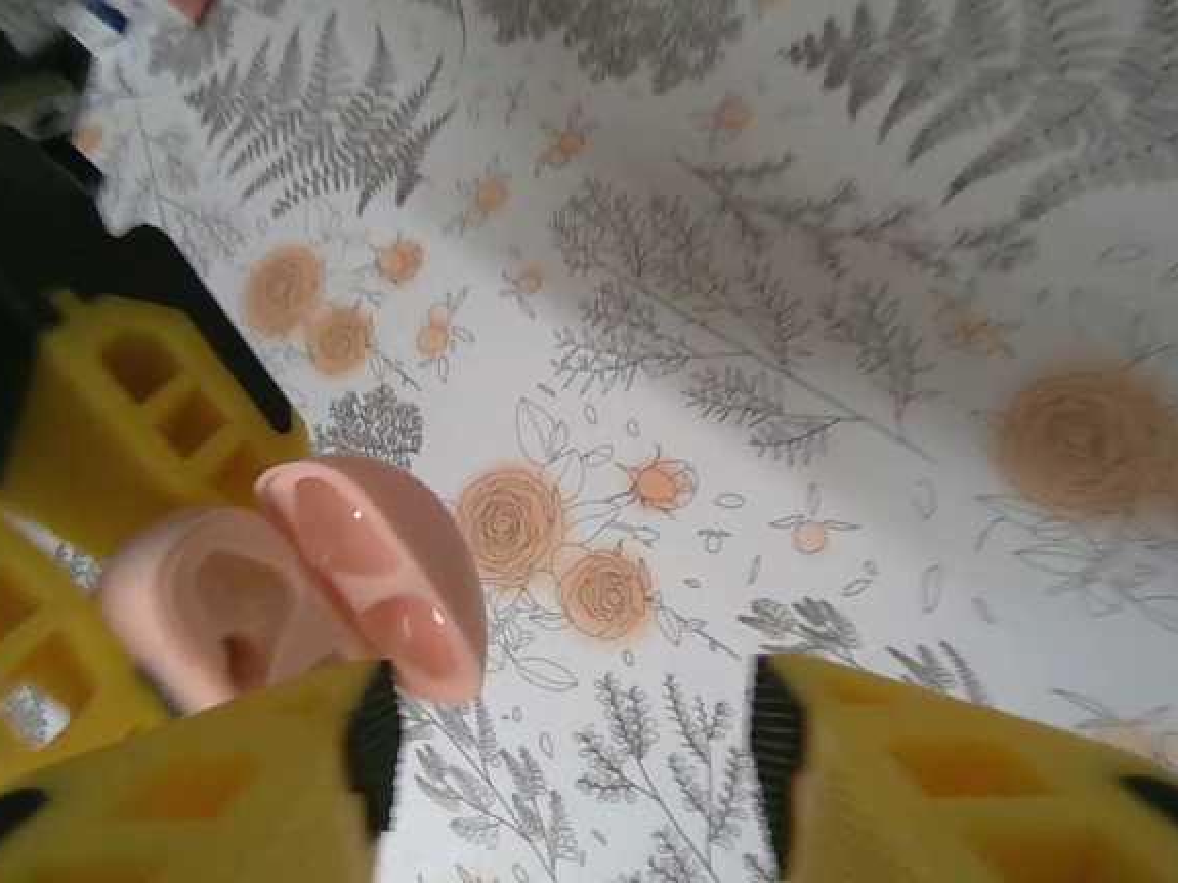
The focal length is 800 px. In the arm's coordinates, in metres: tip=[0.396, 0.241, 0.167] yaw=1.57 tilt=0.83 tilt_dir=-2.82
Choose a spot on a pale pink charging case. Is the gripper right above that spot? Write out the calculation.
Pale pink charging case: pixel (230, 601)
Where the gripper would land: (747, 679)
Error right in the picture ≈ -0.047 m
Error up in the picture ≈ 0.012 m
Picture right, in the arm's axes = (cos(yaw), sin(yaw)) = (cos(1.57), sin(1.57)) = (0.001, 1.000)
Picture up, in the arm's axes = (-sin(yaw), cos(yaw)) = (-1.000, 0.001)
Move = error right × picture right + error up × picture up = -0.047 × (0.001, 1.000) + 0.012 × (-1.000, 0.001) = (-0.012, -0.047) m
New position = tip + move = (0.396, 0.241) + (-0.012, -0.047) = (0.384, 0.194) m
Length of the move = √((-0.012)² + (-0.047)²) = 0.049 m
Lined up (within 0.02 m)? 0.049 ≥ 0.02, so no
